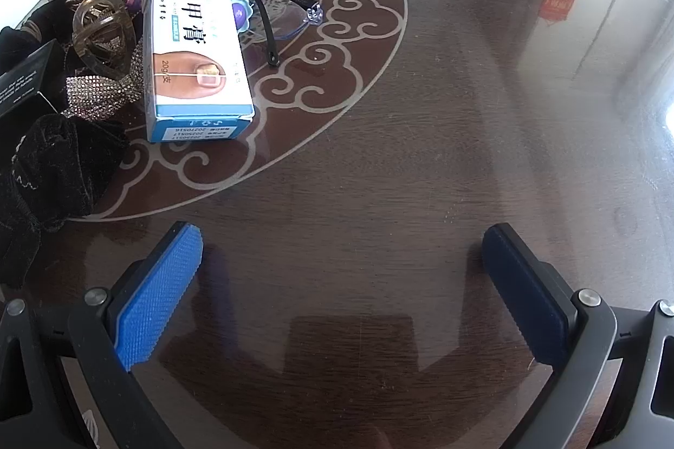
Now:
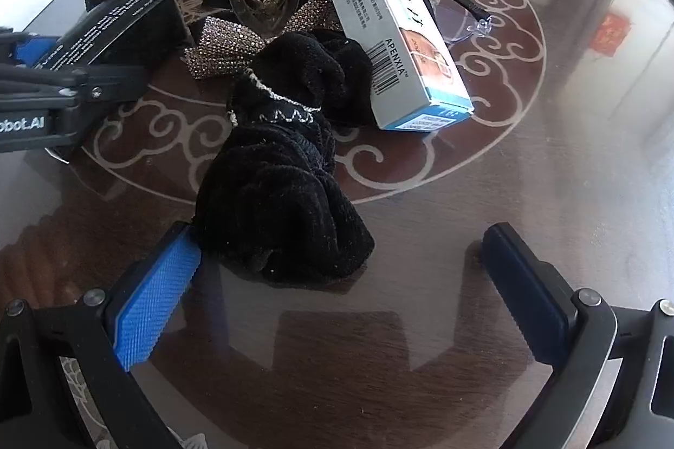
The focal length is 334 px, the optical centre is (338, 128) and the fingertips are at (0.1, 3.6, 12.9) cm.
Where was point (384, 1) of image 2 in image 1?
[152, 30]
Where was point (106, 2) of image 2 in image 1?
[6, 75]
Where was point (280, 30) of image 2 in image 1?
[128, 72]
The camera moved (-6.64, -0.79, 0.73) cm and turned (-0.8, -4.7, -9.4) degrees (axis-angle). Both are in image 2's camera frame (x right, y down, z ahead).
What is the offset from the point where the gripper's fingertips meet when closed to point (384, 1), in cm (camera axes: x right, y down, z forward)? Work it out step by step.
In image 1: (152, 30)
Lens distortion: too large to triangulate
Estimated depth ~ 11.5 cm
Right of the camera ~ 1.7 cm
Down from the camera ~ -4.6 cm
From the fingertips = (right, down, depth) - fingertips = (1.7, -4.6, 11.5) - (0.1, 3.6, 12.9) = (1.6, -8.2, -1.4) cm
Would the fingertips close on that exact spot? no
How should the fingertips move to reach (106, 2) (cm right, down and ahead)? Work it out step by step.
In image 1: (6, 75)
Lens distortion: too large to triangulate
Estimated depth ~ 15.7 cm
Right of the camera ~ -14.2 cm
Down from the camera ~ -7.7 cm
From the fingertips = (right, down, depth) - fingertips = (-14.2, -7.7, 15.7) - (0.1, 3.6, 12.9) = (-14.3, -11.3, 2.8) cm
Would the fingertips close on that exact spot? no
